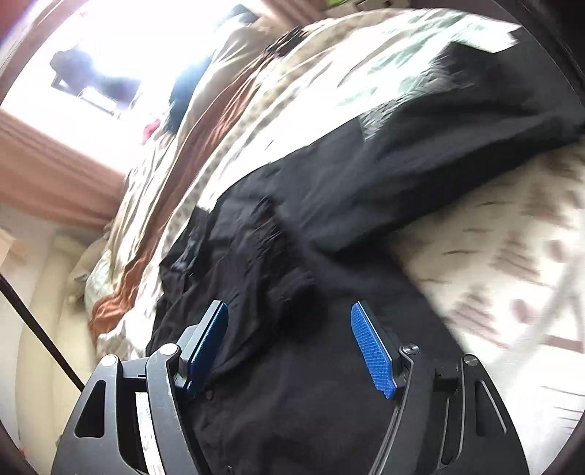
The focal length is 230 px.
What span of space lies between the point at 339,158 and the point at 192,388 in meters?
0.19

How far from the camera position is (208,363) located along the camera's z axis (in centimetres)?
8.2

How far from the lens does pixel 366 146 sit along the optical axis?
15.9cm

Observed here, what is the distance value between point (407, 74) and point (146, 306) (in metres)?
0.70

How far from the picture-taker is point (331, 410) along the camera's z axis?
13.1cm

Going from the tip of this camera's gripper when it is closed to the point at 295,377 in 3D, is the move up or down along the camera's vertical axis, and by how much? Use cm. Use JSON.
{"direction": "down", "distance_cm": 6.4}

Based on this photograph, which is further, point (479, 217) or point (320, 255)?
point (320, 255)

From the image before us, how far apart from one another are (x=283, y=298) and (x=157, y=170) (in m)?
0.97

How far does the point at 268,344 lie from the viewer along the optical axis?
186mm

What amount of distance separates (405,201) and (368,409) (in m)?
0.14

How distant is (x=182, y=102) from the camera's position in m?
0.67

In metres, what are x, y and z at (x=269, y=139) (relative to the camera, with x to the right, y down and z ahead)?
(-0.031, -0.170, 0.324)

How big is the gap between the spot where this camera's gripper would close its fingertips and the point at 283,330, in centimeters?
6.1

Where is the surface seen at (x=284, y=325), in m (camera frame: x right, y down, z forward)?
(-0.004, 0.061, 0.181)

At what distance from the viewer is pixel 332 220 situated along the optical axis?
6.50 inches

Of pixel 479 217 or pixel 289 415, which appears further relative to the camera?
pixel 289 415

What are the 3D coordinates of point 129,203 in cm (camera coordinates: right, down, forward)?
(-79.5, -22.9, 92.1)

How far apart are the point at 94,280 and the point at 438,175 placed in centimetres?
118.6

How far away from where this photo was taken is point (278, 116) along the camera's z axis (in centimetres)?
33.7

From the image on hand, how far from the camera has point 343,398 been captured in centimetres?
13.1

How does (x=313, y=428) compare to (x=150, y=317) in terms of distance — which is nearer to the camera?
(x=313, y=428)

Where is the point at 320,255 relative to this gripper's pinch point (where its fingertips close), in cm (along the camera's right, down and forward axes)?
(2.2, -3.2, 4.6)

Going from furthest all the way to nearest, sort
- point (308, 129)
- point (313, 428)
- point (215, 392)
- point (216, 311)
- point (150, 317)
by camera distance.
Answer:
1. point (150, 317)
2. point (308, 129)
3. point (215, 392)
4. point (313, 428)
5. point (216, 311)

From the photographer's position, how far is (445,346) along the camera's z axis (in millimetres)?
97

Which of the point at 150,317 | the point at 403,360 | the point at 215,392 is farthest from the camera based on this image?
the point at 150,317

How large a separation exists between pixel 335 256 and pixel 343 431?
0.13 meters

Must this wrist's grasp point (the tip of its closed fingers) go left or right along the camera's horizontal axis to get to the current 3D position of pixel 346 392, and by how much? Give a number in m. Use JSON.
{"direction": "right", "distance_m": 0.037}
